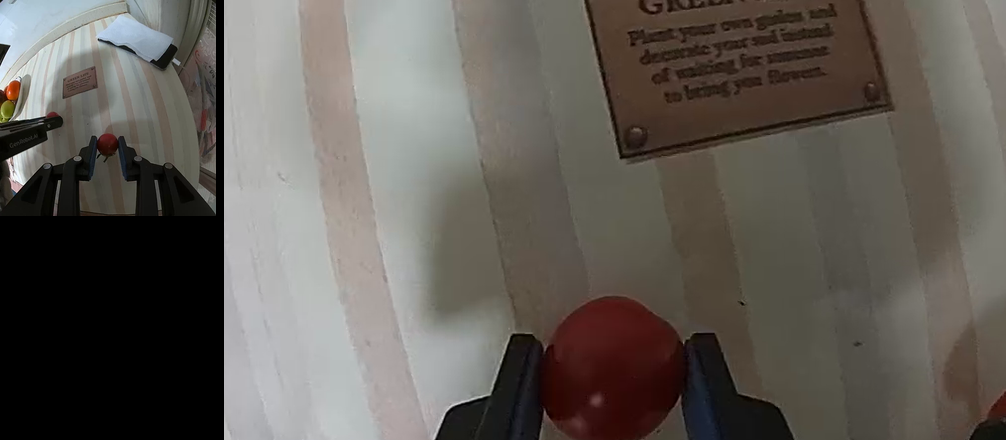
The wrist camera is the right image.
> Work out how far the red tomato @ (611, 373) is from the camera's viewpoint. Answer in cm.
10.8 cm
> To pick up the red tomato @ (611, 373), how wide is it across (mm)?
28 mm
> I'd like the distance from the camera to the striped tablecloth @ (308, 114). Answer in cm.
12.7 cm
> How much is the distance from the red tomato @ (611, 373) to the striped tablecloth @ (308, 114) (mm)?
88 mm
